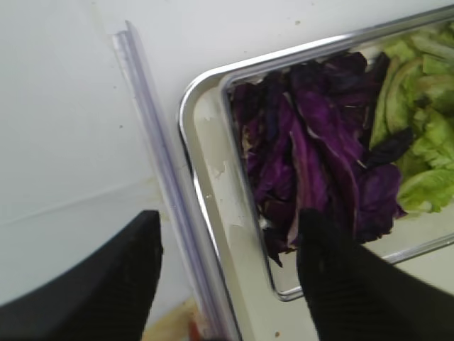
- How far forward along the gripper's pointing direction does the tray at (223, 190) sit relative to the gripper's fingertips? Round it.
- Around 11 centimeters to go.
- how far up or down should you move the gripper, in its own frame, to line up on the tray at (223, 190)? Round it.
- It's 4 centimeters down in the gripper's frame.
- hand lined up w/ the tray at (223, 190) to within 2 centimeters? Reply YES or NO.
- NO.
